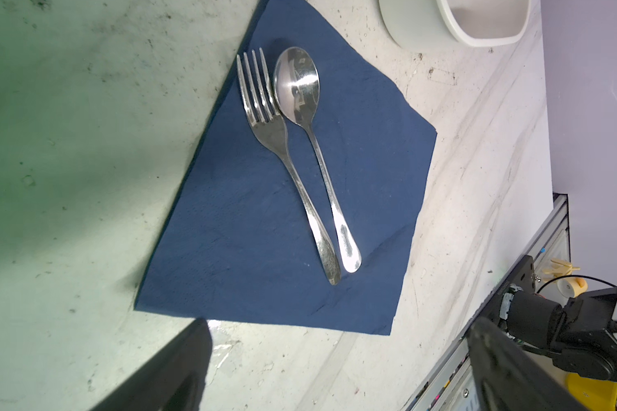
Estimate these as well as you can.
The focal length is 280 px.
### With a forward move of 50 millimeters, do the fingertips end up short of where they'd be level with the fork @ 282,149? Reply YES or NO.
YES

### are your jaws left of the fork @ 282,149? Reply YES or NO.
NO

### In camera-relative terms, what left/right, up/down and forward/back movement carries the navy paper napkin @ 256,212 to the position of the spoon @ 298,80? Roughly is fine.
26 millimeters to the right, then 81 millimeters up, then 4 millimeters forward

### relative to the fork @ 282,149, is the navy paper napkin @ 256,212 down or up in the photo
Down

